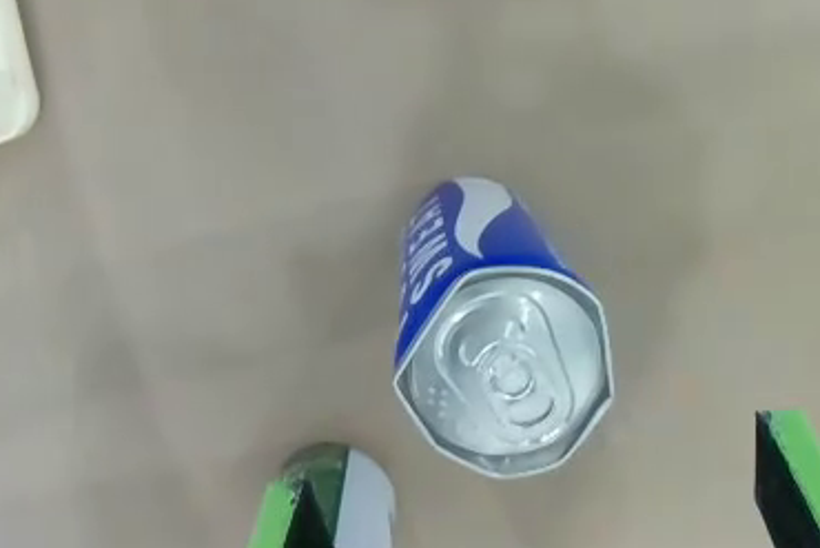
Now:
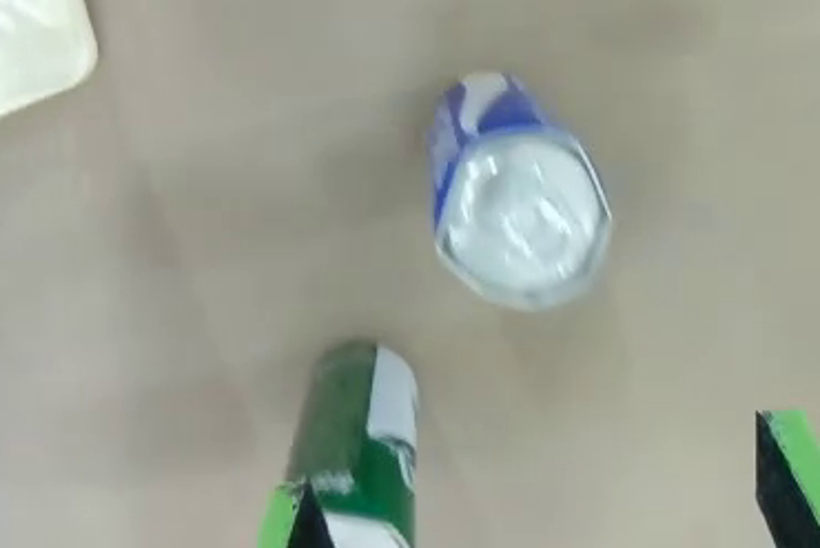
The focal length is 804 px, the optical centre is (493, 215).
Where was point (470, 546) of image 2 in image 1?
out of view
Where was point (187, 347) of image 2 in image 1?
[134, 445]
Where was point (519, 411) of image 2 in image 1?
[515, 524]
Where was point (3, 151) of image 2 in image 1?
out of view
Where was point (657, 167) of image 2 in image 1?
[671, 245]
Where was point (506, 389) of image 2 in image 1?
[500, 500]
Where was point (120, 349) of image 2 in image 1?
[60, 444]
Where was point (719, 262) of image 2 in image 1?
[741, 353]
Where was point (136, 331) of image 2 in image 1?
[77, 425]
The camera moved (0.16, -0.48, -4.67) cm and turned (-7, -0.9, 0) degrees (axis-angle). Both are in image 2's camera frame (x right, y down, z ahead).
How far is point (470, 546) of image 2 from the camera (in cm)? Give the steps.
Match in image 1: out of view, so can't triangulate
Estimated depth ≈ 40.8 cm
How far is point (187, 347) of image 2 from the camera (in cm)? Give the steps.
Match in image 1: (134, 445)
Lens distortion: too large to triangulate
Estimated depth ≈ 35.3 cm
